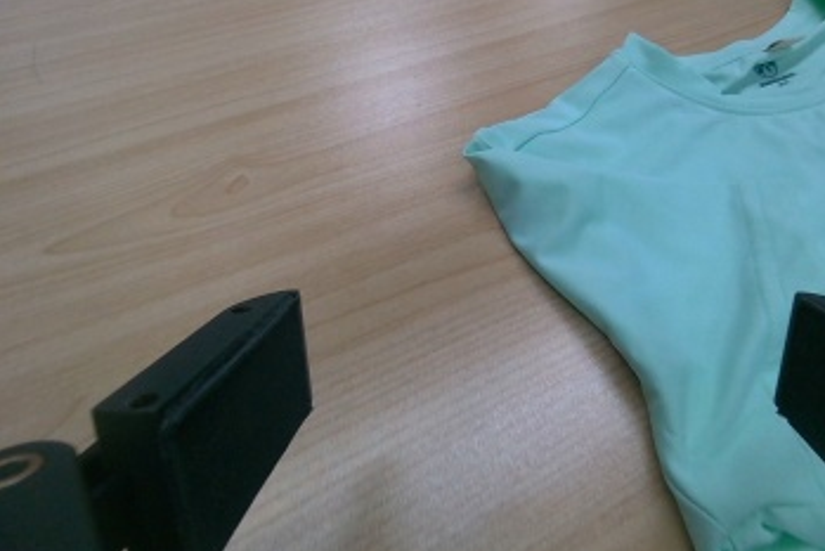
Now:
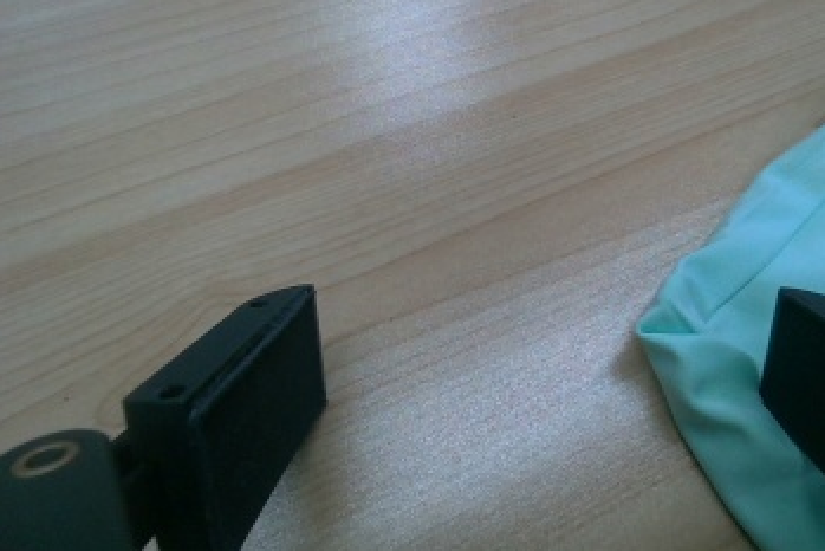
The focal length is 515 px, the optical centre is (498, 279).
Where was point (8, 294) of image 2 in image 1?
[120, 162]
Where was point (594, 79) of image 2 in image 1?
[465, 57]
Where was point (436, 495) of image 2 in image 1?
[354, 241]
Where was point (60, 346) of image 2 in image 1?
[150, 184]
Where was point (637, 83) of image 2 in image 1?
[491, 60]
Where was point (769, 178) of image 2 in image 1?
[556, 102]
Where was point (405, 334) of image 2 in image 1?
[343, 177]
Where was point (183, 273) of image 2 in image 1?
[218, 151]
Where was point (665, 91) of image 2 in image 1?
[508, 63]
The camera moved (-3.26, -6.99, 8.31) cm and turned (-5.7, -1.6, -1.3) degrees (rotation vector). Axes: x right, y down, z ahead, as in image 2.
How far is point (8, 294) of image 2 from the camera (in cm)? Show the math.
In image 1: (120, 162)
Lens distortion: small
Corrected for the turn = (120, 162) rotated by (5.7, 1.6, 1.3) degrees = (135, 101)
Disparity in y = 101 − 294 = -193 px
Pixels from centre = 101 − 279 = -178 px
Depth = (focal length × move down − pixels from centre × move ahead) ÷ disparity = (515 × (-6.99) − (-178) × 8.31) ÷ (-193) = (-3599.85 − (-1479.18)) ÷ (-193) = -2120.67 ÷ (-193) = 11.0 cm
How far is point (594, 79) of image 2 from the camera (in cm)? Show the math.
In image 1: (465, 57)
Lens distortion: small
Corrected for the turn = (465, 57) rotated by (5.7, 1.6, 1.3) degrees = (484, -7)
Disparity in x = 484 − 594 = -110 px
Pixels from centre = 484 − 498 = -14 px
Depth = (focal length × move right − pixels from centre × move ahead) ÷ disparity = (515 × (-3.26) − (-14) × 8.31) ÷ (-110) = (-1678.9 − (-116.34)) ÷ (-110) = -1562.56 ÷ (-110) = 14.2 cm
